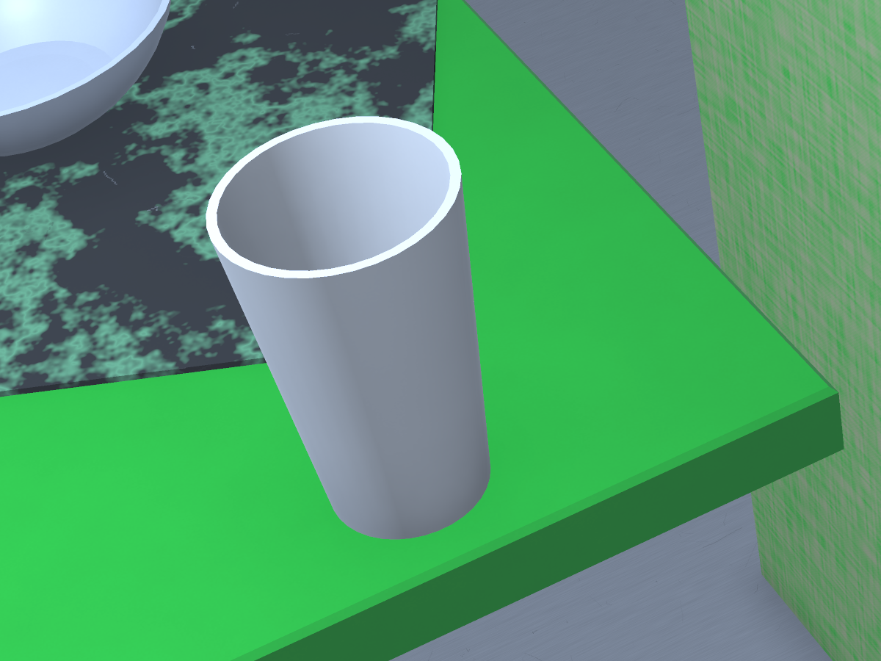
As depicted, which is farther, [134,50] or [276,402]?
[134,50]

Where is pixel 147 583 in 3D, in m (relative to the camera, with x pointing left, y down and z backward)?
(0.086, 0.074, -0.667)

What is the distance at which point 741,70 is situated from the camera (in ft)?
4.506

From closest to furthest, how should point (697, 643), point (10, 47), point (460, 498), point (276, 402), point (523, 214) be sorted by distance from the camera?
point (460, 498) → point (276, 402) → point (523, 214) → point (10, 47) → point (697, 643)

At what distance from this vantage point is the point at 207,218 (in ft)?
2.008

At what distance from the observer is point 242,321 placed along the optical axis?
748mm

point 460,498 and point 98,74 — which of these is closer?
point 460,498

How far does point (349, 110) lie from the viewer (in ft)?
2.721

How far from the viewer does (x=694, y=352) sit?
2.293ft

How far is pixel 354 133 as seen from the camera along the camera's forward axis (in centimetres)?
63.6

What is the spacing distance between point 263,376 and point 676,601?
1.063 metres

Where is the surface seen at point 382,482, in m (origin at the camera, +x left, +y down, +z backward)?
(0.016, 0.043, -0.643)

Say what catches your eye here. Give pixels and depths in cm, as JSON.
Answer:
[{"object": "cup", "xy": [367, 322], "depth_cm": 59.7}]

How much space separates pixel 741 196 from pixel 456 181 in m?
0.878

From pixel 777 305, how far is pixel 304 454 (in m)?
0.829

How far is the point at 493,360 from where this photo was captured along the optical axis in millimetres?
714

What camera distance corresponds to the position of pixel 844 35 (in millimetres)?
1218

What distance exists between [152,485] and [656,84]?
1627 mm
